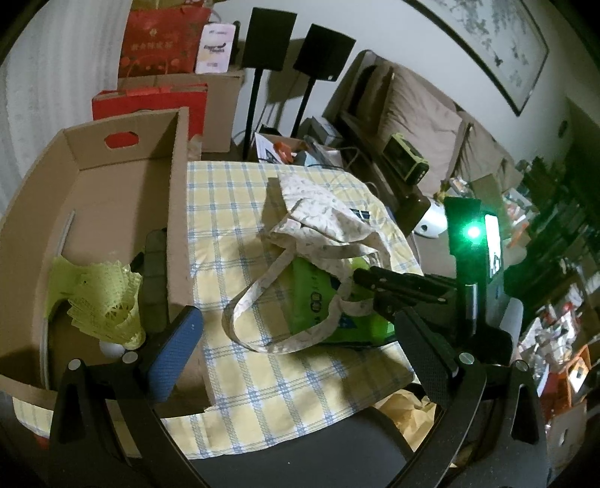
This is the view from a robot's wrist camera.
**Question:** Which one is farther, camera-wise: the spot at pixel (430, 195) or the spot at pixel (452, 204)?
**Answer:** the spot at pixel (430, 195)

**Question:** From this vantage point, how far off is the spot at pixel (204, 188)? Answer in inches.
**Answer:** The depth is 12.3in.

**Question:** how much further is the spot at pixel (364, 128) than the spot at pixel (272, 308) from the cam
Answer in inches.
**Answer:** It's 23.6in deeper.

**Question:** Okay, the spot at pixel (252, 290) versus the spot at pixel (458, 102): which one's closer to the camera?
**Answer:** Going with the spot at pixel (252, 290).

